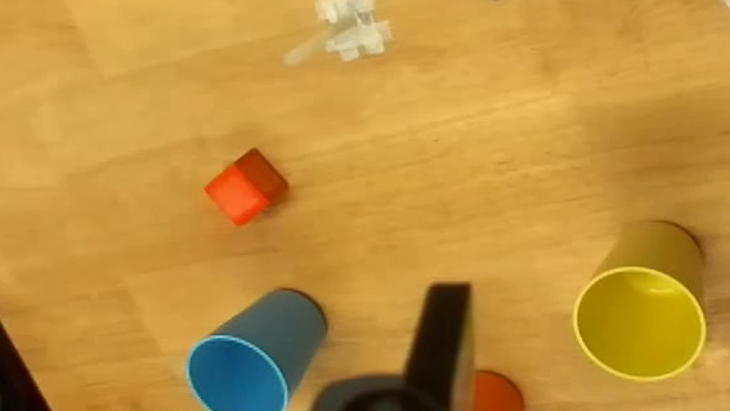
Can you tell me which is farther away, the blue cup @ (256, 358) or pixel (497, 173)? blue cup @ (256, 358)
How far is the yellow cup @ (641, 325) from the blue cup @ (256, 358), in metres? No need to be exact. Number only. 0.29
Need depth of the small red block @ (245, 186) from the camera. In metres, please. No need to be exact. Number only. 0.67
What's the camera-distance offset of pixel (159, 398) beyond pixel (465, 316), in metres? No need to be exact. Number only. 0.70
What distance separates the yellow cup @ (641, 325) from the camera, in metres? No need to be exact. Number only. 0.58
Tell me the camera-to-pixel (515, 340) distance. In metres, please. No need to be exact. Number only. 0.67
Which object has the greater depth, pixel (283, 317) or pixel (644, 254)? pixel (283, 317)
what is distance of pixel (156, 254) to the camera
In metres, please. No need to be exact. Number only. 0.77
